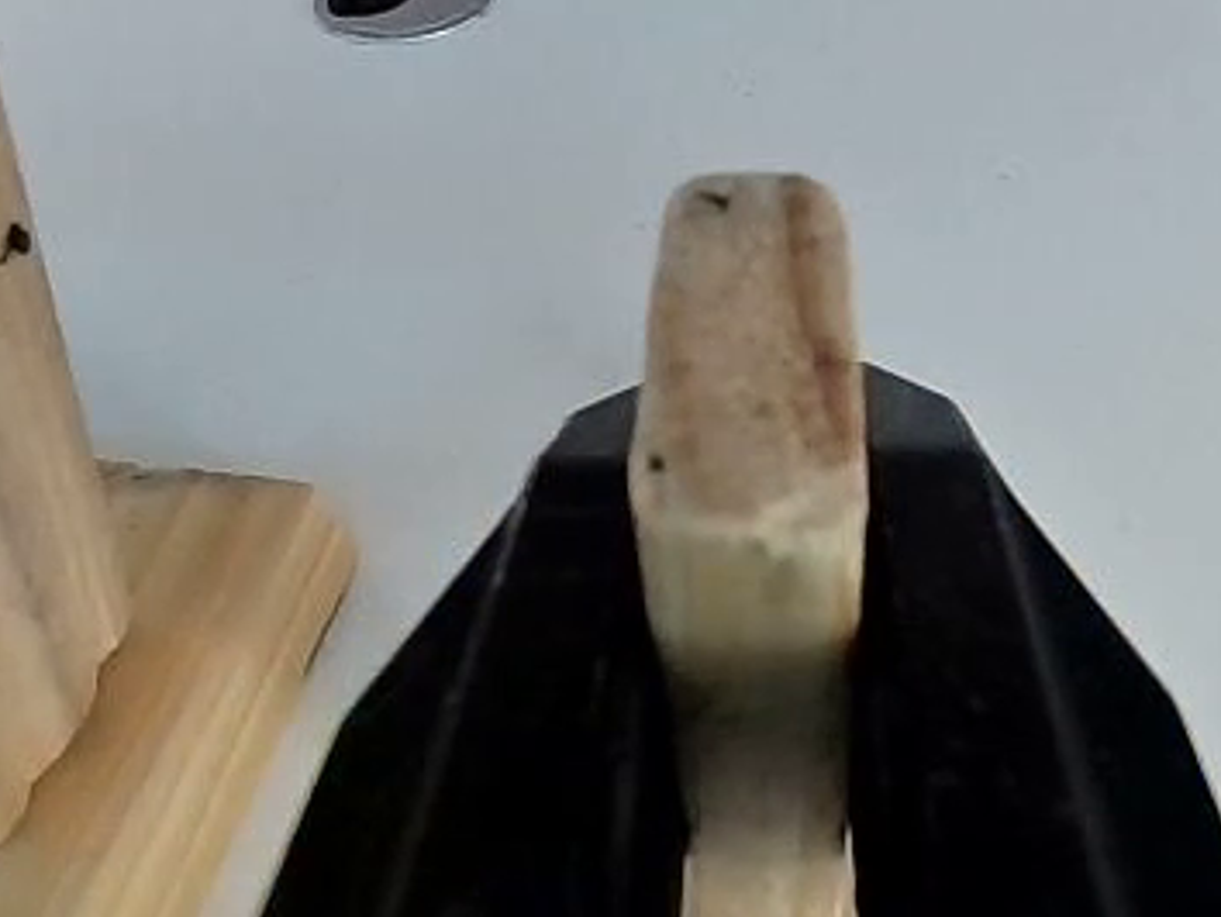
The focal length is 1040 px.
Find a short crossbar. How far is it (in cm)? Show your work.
Position in the image: (750, 356)
Edges: (657, 644), (850, 644)
Size in pixels = 850 - 657 = 193 px
Real size ≈ 1.2 cm
Depth = focal length × real size / size in pixels = 1040 × 1.2 / 193 = 6.5 cm
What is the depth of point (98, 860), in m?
0.142
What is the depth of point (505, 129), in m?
0.277
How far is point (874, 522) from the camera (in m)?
0.068
